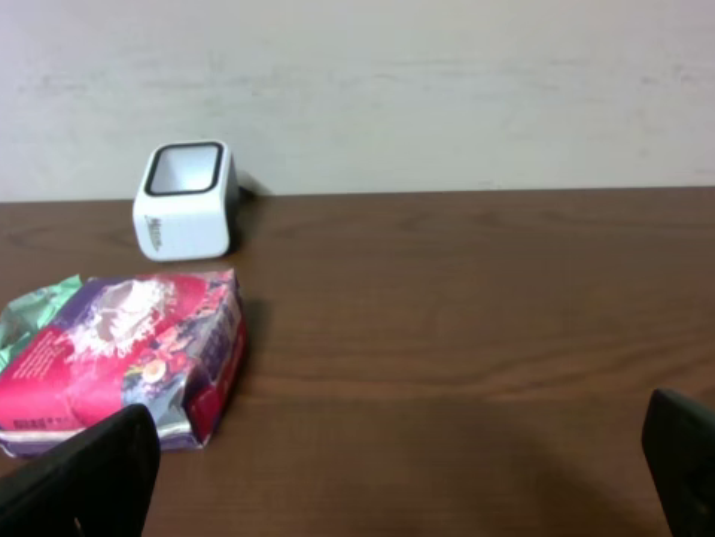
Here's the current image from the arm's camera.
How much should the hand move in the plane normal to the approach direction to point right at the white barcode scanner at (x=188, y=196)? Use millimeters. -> left by 196, down by 59
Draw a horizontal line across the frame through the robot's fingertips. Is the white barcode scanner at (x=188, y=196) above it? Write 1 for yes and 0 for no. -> 1
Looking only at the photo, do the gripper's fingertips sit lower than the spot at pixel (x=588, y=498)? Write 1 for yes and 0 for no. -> 0
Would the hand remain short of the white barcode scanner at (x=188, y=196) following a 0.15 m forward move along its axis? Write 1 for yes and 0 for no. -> 1
